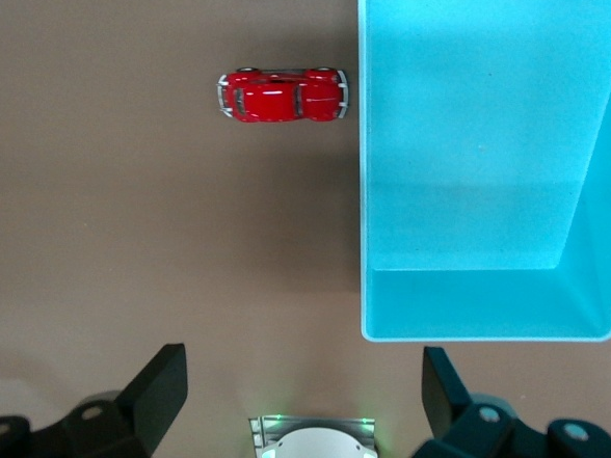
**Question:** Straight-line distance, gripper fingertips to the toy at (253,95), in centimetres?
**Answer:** approximately 24.3 centimetres

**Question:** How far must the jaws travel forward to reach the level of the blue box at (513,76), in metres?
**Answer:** approximately 0.215 metres

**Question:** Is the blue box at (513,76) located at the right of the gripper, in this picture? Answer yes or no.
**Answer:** yes

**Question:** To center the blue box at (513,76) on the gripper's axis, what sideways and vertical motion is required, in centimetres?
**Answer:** right: 17.4 centimetres and up: 15.7 centimetres

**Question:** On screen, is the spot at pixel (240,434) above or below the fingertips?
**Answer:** below

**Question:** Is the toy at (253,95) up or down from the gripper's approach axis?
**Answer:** up

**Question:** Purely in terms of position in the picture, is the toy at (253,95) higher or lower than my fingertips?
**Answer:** higher

